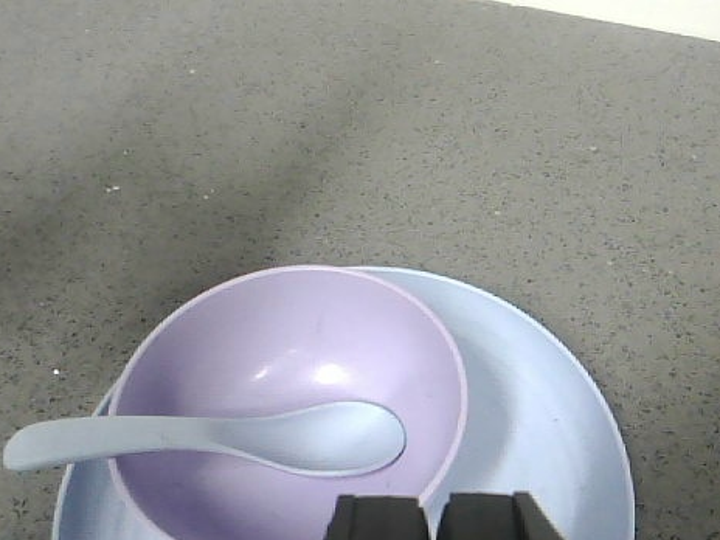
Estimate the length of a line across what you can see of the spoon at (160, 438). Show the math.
Physical size ≈ 15.0 cm
Opposite edges: (11, 438), (404, 438)
Apparent size = 404 - 11 = 393 px
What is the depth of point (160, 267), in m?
0.414
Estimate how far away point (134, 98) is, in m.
0.503
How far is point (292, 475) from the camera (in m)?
0.331
